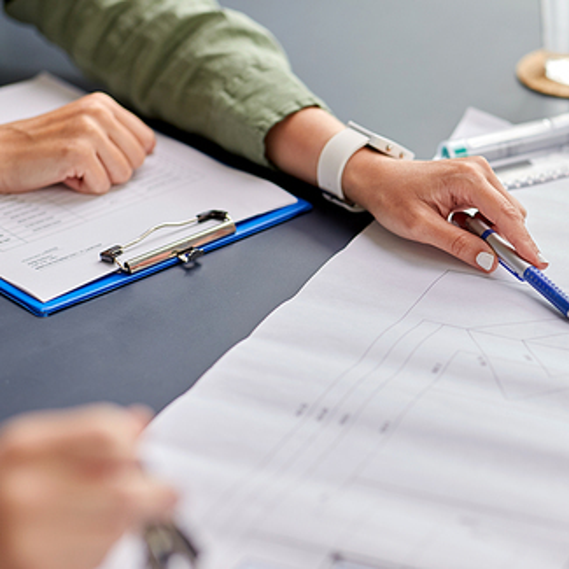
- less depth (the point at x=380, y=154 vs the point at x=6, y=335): The point at x=6, y=335.
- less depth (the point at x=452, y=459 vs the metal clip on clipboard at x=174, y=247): The point at x=452, y=459.
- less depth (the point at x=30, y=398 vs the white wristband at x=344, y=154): The point at x=30, y=398.
